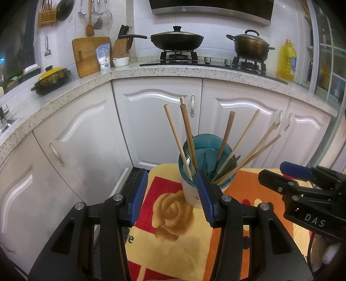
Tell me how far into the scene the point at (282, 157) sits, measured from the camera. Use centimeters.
61.6 cm
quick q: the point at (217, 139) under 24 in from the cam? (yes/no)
Yes
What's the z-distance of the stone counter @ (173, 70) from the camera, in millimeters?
483 mm
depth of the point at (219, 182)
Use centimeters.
24.1 cm
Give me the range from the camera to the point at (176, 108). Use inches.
24.1 in
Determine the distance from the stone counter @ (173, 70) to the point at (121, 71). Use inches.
9.8 in
